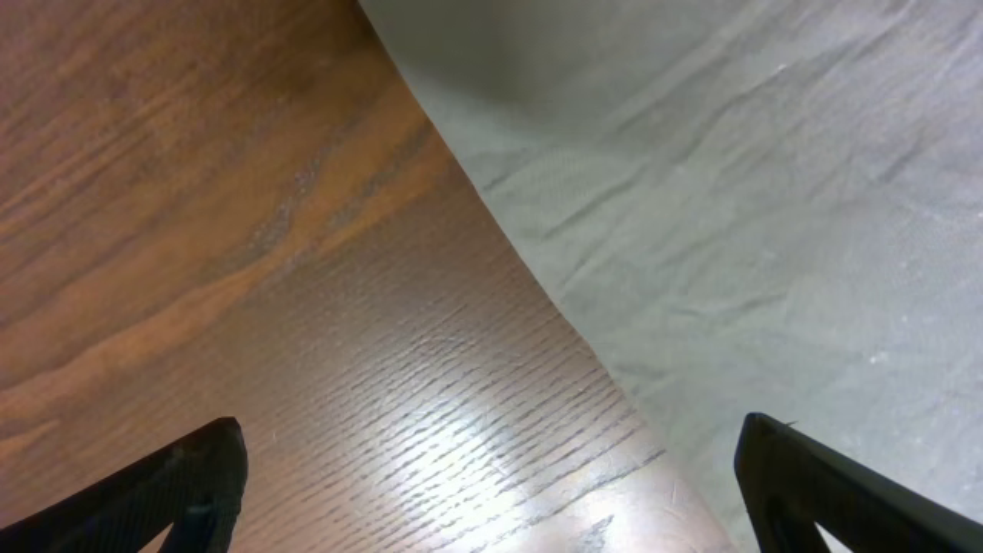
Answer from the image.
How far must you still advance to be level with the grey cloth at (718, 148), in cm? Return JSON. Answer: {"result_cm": 12.3}
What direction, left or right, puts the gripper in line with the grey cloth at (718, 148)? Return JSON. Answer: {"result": "right"}
